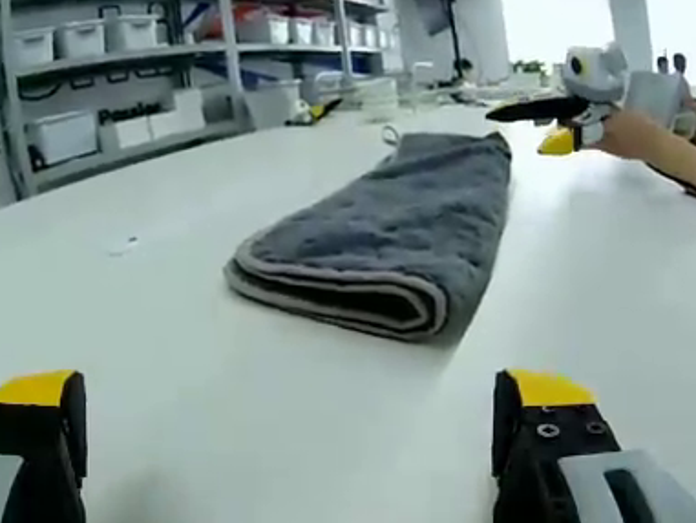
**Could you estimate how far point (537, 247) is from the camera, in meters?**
0.28

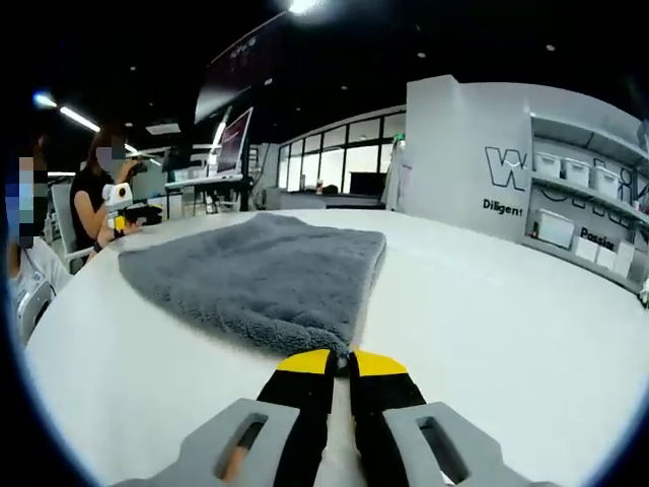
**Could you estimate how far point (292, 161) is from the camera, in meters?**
5.53

